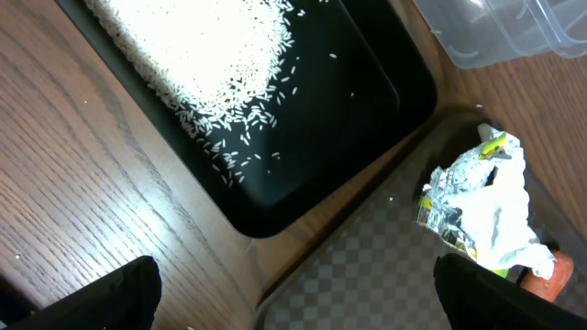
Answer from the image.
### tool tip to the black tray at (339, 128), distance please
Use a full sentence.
The straight-line distance between the gripper tips and the black tray at (339, 128) is 17.5 centimetres.

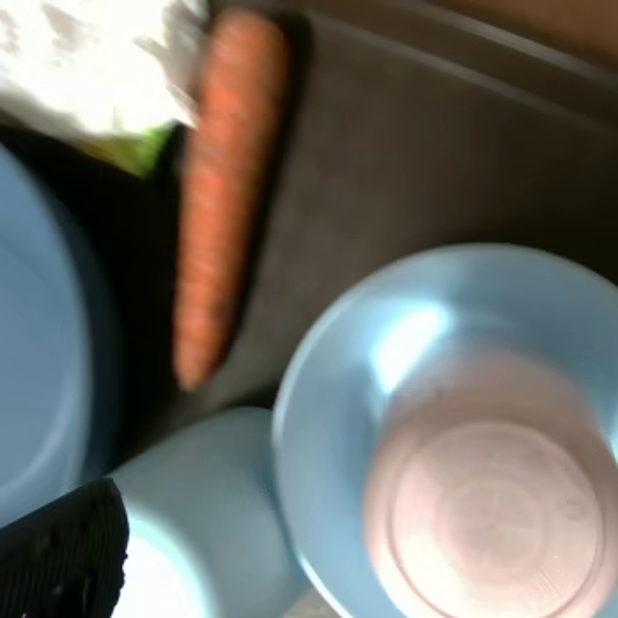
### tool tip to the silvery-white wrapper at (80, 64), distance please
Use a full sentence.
The straight-line distance between the gripper tips and the silvery-white wrapper at (80, 64) is 20.4 centimetres.

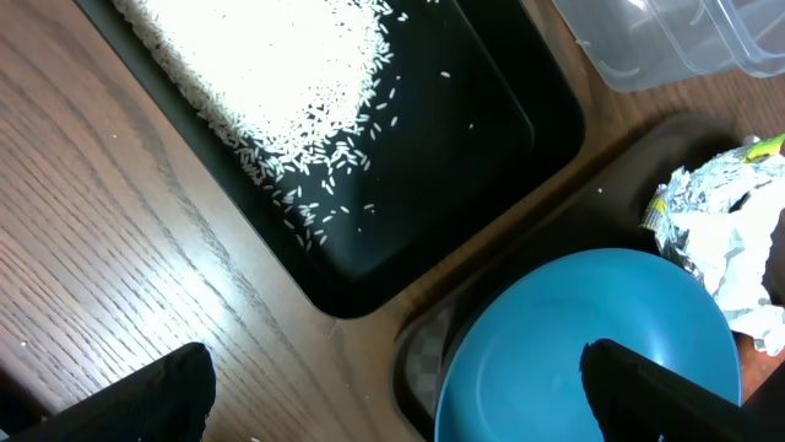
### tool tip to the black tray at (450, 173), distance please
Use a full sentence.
The straight-line distance between the gripper tips and the black tray at (450, 173) is 17.6 centimetres.

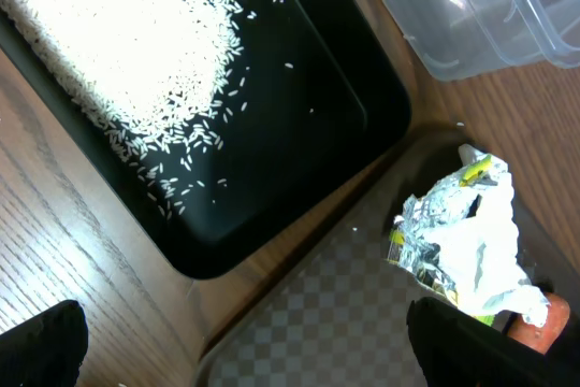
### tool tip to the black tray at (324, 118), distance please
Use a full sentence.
The straight-line distance between the gripper tips and the black tray at (324, 118) is 19.4 centimetres.

